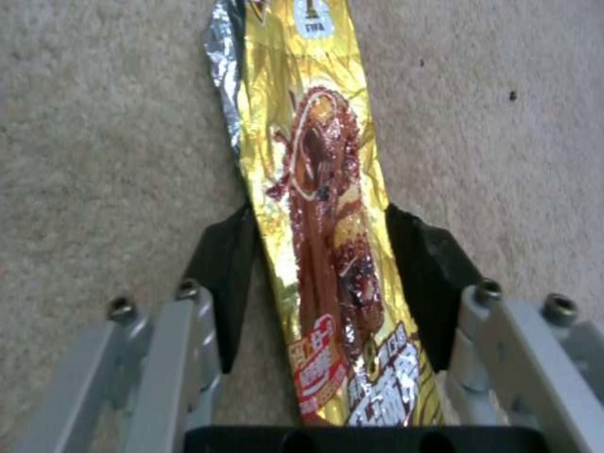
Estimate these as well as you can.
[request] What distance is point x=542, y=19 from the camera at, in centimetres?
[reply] 25.4
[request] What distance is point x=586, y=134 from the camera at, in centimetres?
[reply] 25.4
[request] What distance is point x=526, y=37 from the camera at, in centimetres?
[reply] 23.4
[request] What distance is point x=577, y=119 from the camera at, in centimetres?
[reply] 25.1
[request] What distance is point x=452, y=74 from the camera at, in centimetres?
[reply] 17.7
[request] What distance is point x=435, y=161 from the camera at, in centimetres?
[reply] 15.6
